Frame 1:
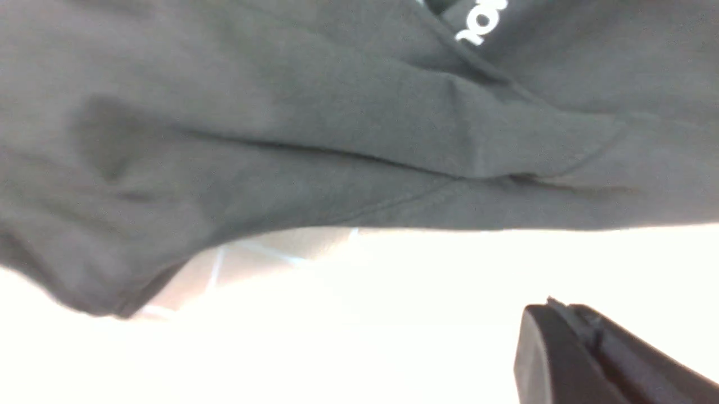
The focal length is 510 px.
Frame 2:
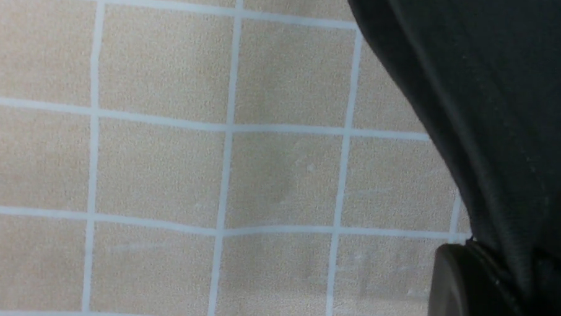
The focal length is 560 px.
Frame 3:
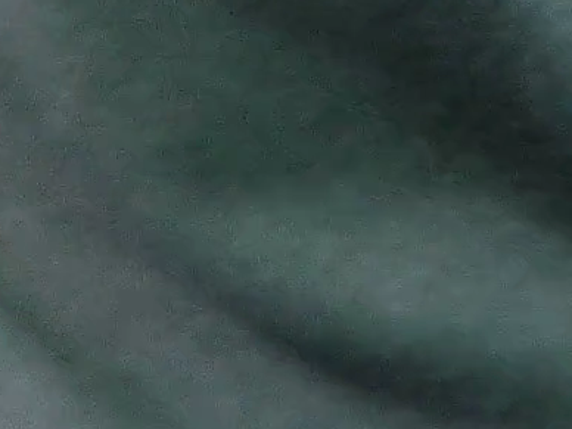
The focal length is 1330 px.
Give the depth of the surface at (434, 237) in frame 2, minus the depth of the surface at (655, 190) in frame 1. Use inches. 1.7in
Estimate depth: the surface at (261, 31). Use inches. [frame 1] 6.9in
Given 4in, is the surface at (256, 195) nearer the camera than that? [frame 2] no
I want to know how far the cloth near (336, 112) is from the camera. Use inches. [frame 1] 7.2in
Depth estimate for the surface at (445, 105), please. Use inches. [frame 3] 4.5in
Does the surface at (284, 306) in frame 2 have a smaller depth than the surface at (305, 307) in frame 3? no
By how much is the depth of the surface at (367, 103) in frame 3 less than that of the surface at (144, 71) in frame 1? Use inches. 2.6in
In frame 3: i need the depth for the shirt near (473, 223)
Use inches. 4.5in
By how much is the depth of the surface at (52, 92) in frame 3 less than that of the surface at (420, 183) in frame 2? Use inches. 4.1in
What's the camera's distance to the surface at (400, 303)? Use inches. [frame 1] 8.2in
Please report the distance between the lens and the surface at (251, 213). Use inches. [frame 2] 8.5in
